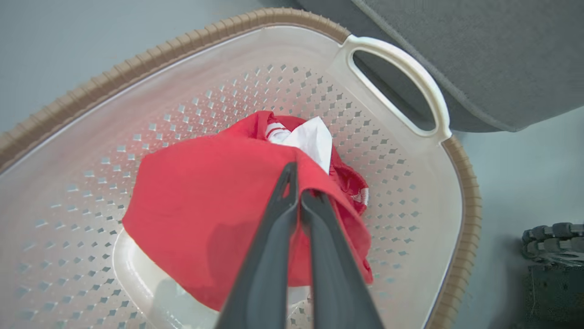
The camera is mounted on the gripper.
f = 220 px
From the lens, the basket located at 136,64 is about 4.7 inches away.
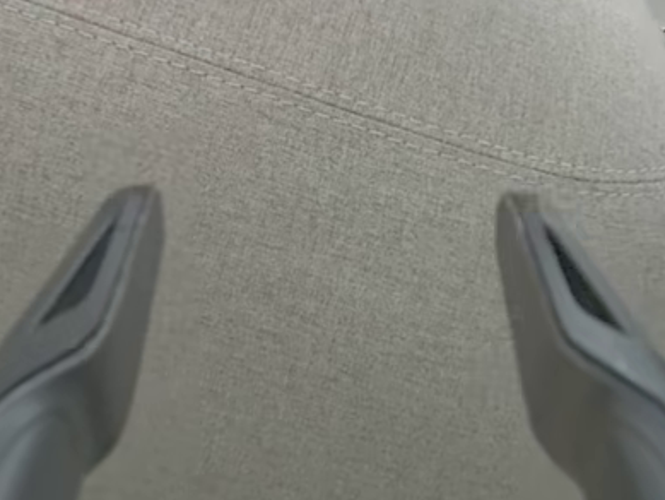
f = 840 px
From the lens, the spot at 570,192 is about 11.4 inches away.
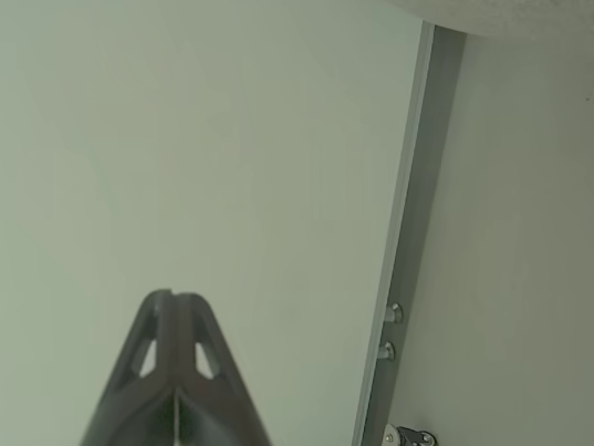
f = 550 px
From the lens, the spot at 129,45 is about 29.2 inches away.
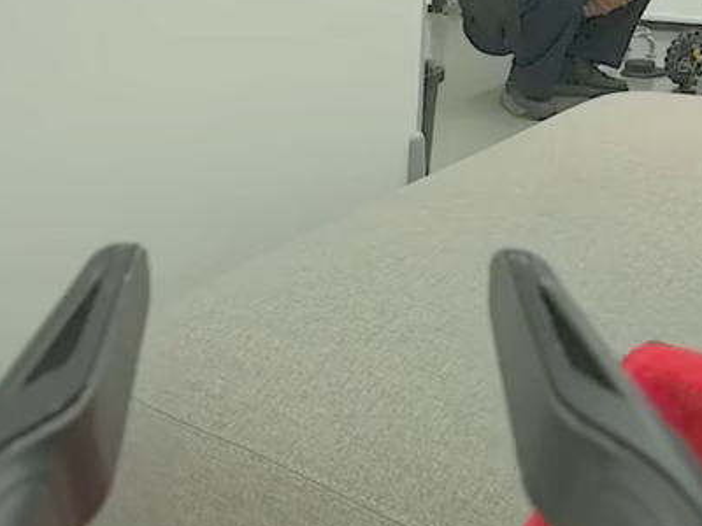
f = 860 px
From the lens, the spot at 378,213 is about 31.0 inches away.
